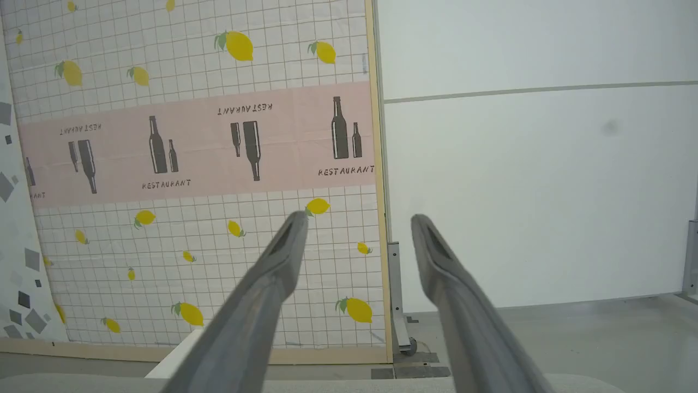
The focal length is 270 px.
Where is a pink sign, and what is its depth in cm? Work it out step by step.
Pixel: (282, 140)
Edges: (193, 99), (200, 195)
Apparent size = sqrt((200 - 193)^2 + (195 - 99)^2) = 96 px
Actual size: about 30.6 cm
Depth = focal length * actual size / apparent size = 270 * 30.6 / 96 = 86.1 cm
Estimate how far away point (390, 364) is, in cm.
88.6
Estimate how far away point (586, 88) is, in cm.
91.3
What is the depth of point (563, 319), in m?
1.024
